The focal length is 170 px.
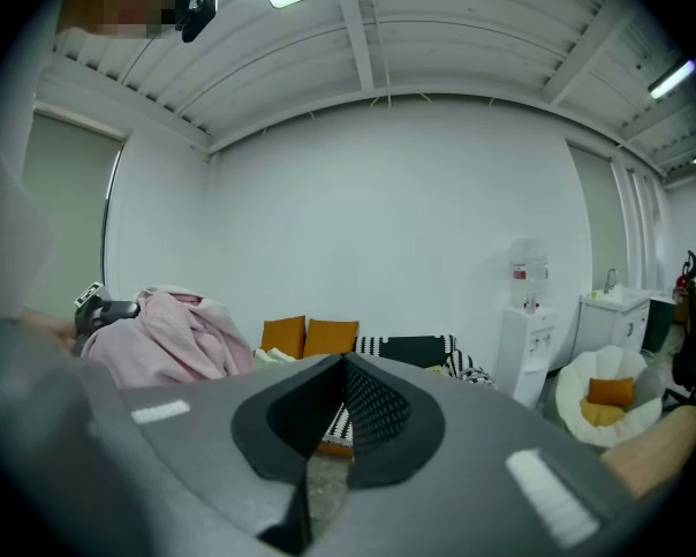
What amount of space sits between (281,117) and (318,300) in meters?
2.033

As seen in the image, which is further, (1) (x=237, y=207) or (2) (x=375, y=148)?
(1) (x=237, y=207)

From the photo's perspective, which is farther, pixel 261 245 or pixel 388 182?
pixel 261 245

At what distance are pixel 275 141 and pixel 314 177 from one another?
2.653 feet

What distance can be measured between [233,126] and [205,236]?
1.494 m

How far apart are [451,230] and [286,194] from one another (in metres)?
1.654

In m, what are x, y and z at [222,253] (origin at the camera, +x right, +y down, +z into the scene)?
(-1.544, -0.305, 1.861)

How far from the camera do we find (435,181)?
1.370 meters

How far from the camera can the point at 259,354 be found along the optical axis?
1.341m

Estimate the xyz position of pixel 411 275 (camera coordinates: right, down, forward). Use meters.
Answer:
(0.552, -0.028, 1.454)

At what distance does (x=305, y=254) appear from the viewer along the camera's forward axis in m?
1.645

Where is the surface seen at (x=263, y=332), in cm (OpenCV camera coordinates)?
(-86.5, 56.1, 164.4)

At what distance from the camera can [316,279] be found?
5.345ft

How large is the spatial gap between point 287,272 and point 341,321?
28.29 inches

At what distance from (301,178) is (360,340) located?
1.721 metres

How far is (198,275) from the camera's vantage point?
1.879 m

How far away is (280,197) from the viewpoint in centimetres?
168.3

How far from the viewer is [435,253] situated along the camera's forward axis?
140.5 centimetres

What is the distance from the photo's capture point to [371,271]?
5.006ft

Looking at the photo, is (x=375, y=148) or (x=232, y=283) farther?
(x=232, y=283)

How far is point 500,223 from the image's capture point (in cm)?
125.0
